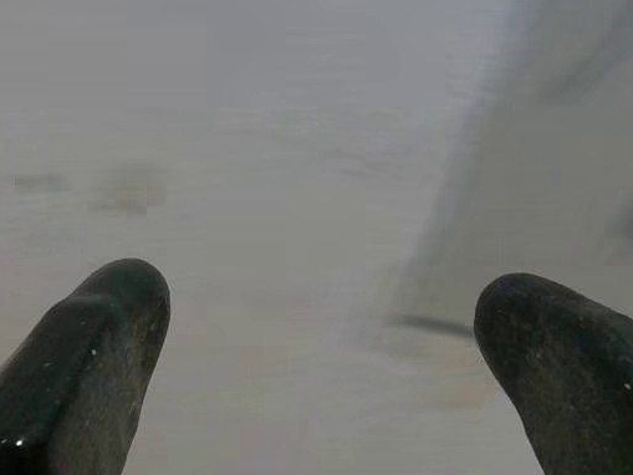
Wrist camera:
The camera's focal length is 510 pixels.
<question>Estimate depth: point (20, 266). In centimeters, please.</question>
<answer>Looks like 22.7 centimeters.</answer>
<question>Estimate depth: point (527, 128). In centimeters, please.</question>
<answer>Looks like 21.8 centimeters.</answer>
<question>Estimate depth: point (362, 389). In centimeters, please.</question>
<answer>Looks like 26.6 centimeters.</answer>
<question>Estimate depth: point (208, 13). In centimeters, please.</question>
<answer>Looks like 19.4 centimeters.</answer>
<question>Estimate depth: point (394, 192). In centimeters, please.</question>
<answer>Looks like 22.6 centimeters.</answer>
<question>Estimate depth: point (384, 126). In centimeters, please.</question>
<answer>Looks like 21.5 centimeters.</answer>
